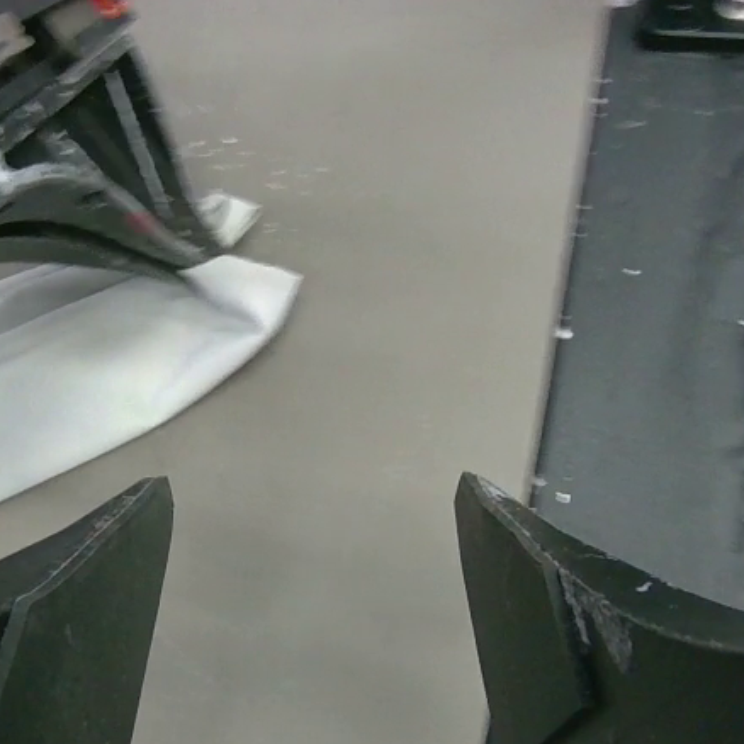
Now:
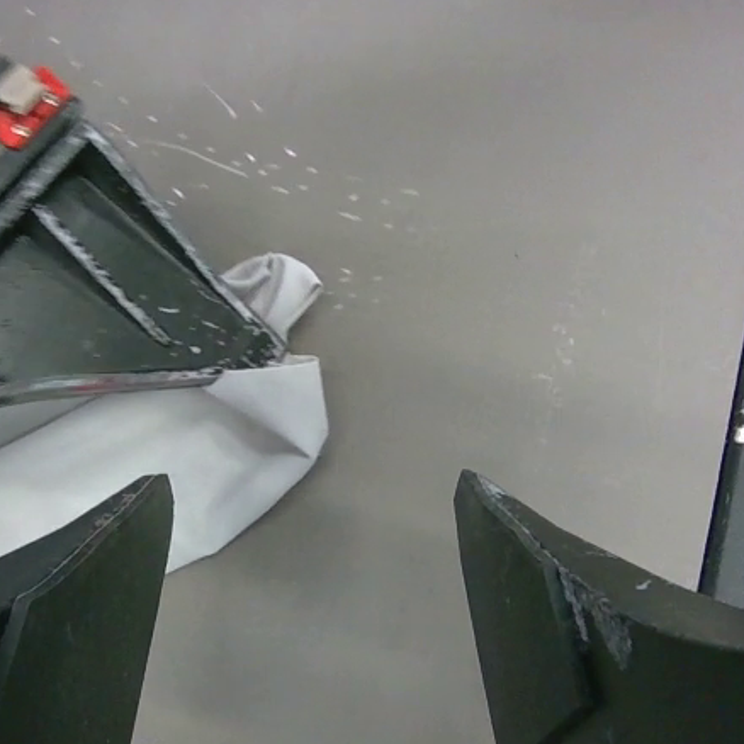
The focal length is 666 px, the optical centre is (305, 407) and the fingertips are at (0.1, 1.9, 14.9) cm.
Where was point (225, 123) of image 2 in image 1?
[181, 118]
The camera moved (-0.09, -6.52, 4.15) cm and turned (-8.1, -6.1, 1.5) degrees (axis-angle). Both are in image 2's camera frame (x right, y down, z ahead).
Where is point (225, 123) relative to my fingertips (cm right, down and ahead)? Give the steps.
In image 1: (181, 118)
Lens distortion: small
Corrected for the turn = (181, 118) rotated by (8.1, 6.1, -1.5) degrees = (238, 6)
Parallax in y = 6 − 123 = -117 px
Pixels from centre = 6 − 407 = -401 px
Depth = (focal length × move down − pixels from centre × move ahead) ÷ parallax = (666 × (-6.52) − (-401) × 4.15) ÷ (-117) = (-4342.32 − (-1664.15)) ÷ (-117) = -2678.17 ÷ (-117) = 22.9 cm
Right of the camera = (x − centre x) × depth ÷ focal length = (225 − 305) × 22.9 ÷ 666 = -2.8 cm
Down from the camera = (y − centre y) × depth ÷ focal length = (123 − 407) × 22.9 ÷ 666 = -9.8 cm
Offset = (right, down, depth) − fingertips = (-2.8, -9.8, 22.9) − (0.1, 1.9, 14.9) = (-2.9, -11.7, 8.0) cm
Between the fingers? no
